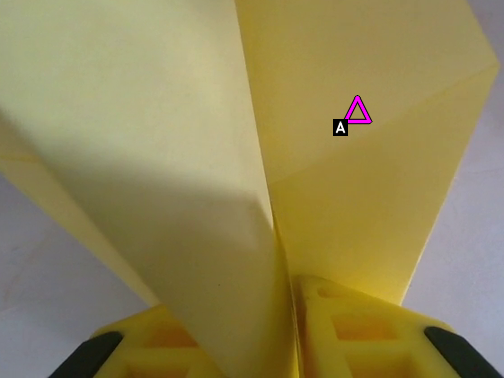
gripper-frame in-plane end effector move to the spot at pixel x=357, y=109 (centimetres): right 2.1, up 4.5
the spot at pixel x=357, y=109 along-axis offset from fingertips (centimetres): 1.8
